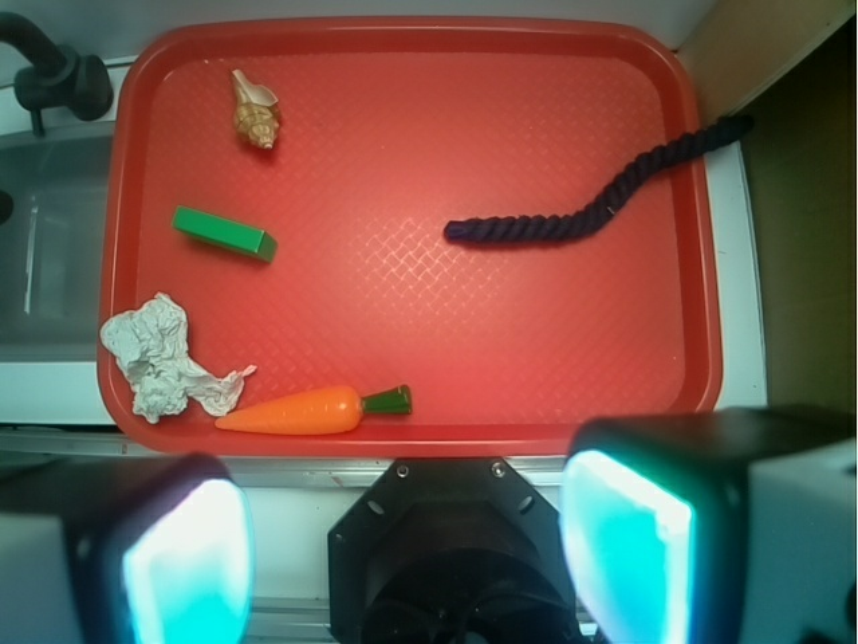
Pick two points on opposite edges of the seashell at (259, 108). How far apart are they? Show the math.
Physical size ≈ 2.6 cm
Endpoints: (236, 110), (276, 107)
Size in pixels = √((276 - 236)² + (110 - 107)²) = 40 px
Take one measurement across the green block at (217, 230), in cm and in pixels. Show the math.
Physical size ≈ 6.6 cm
Endpoints: (173, 217), (275, 249)
Size in pixels = √((275 - 173)² + (249 - 217)²) = 107 px
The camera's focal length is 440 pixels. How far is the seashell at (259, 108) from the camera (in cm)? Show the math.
Depth = focal length × physical size / size in pixels = 440 × 2.6 / 40 = 28.6 cm
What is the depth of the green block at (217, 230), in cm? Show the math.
Depth = focal length × physical size / size in pixels = 440 × 6.6 / 107 = 27.1 cm
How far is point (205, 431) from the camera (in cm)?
28.2
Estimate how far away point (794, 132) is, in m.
0.260
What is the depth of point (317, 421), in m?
0.271
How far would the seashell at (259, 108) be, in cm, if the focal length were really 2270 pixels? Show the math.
Depth = focal length × physical size / size in pixels = 2270 × 2.6 / 40 = 147.6 cm
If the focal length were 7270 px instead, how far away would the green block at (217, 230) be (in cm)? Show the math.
Depth = focal length × physical size / size in pixels = 7270 × 6.6 / 107 = 448.4 cm
